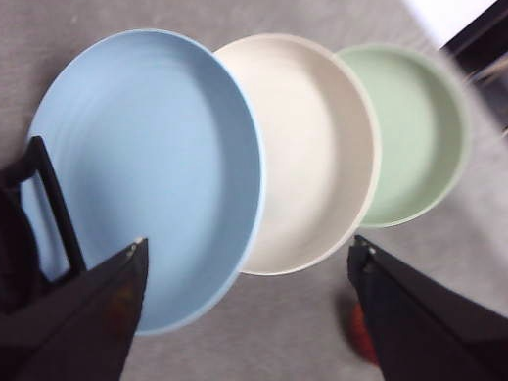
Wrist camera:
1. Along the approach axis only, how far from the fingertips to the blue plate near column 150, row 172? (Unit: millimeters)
approximately 180mm
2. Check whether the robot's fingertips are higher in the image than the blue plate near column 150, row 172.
no
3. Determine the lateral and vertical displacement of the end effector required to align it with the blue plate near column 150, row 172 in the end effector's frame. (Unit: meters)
left by 0.071m; down by 0.047m
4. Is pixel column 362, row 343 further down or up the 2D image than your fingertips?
down
